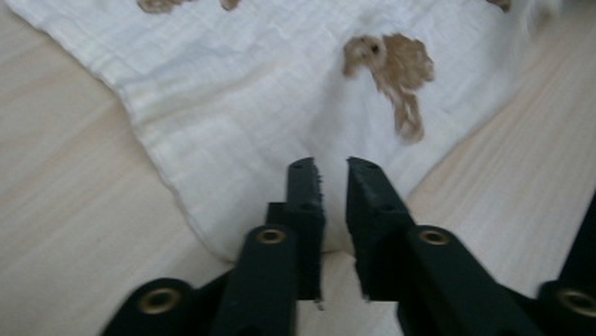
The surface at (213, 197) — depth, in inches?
6.2
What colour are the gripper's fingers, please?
Black
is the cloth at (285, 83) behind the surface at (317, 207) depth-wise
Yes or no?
Yes
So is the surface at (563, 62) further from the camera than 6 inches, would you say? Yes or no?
Yes
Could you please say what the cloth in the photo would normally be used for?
Wiping or covering things
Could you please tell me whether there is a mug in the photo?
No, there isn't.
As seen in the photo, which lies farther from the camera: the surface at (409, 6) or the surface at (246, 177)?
surface at (409, 6)
